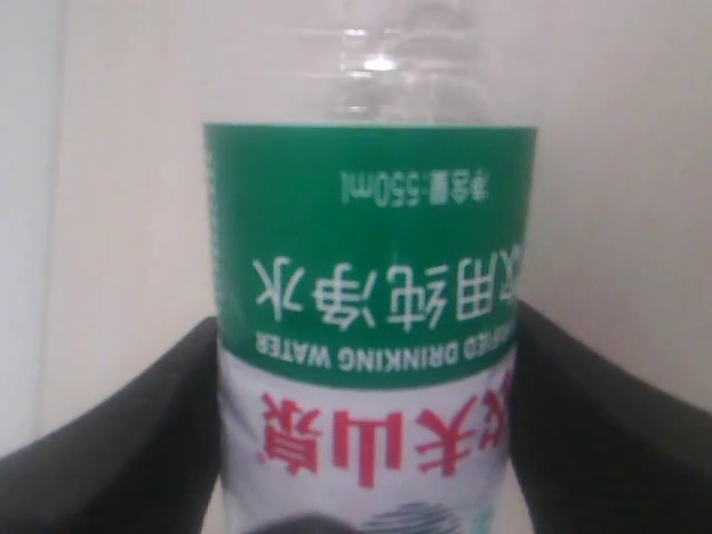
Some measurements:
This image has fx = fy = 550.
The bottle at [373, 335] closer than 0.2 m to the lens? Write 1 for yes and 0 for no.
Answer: 1
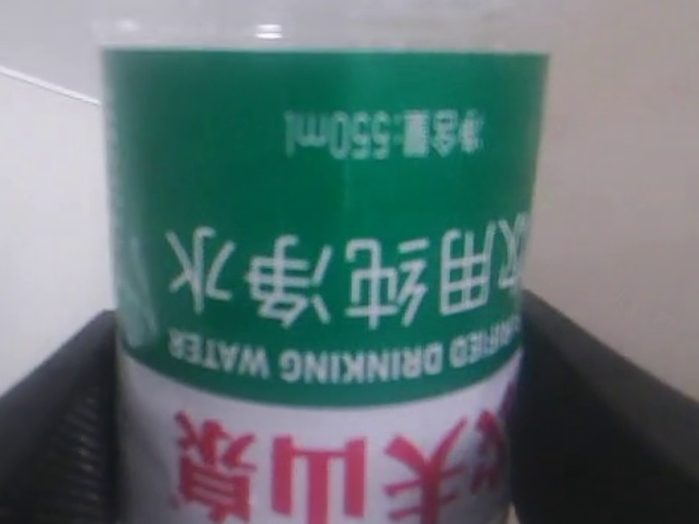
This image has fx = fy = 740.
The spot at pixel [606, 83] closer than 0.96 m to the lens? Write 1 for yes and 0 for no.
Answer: 1
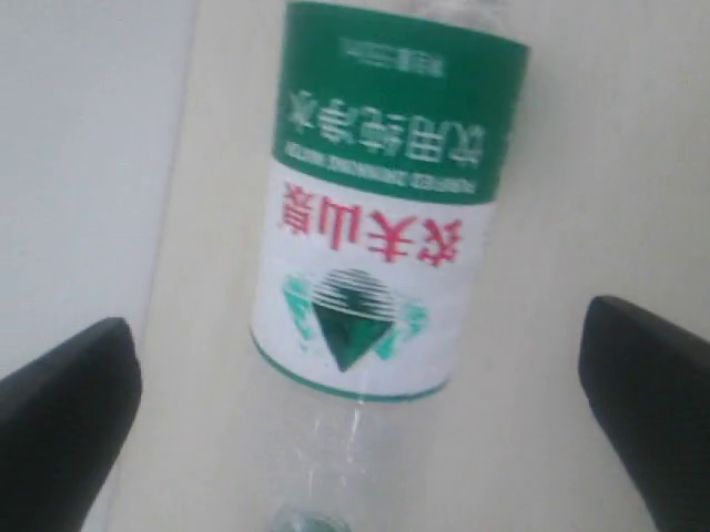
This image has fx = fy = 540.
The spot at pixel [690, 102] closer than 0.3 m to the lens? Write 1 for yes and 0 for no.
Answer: 1
